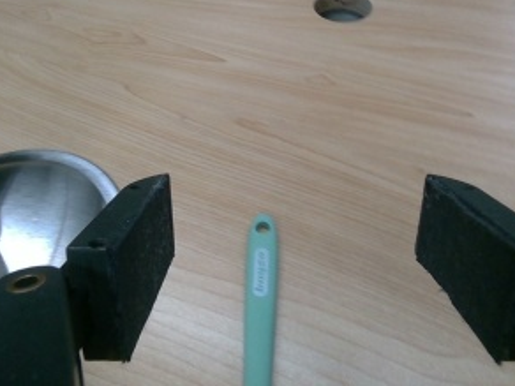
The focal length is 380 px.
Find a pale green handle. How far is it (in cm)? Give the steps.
Location: (260, 307)
Edge pixels: (245, 299), (275, 300)
Size in pixels = sqrt((275 - 245)**2 + (300 - 299)**2) = 30 px
True size ~ 1.4 cm
Depth = focal length * true size / size in pixels = 380 * 1.4 / 30 = 17.7 cm
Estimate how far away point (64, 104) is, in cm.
26.8
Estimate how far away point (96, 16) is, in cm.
33.4
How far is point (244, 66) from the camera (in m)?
0.286
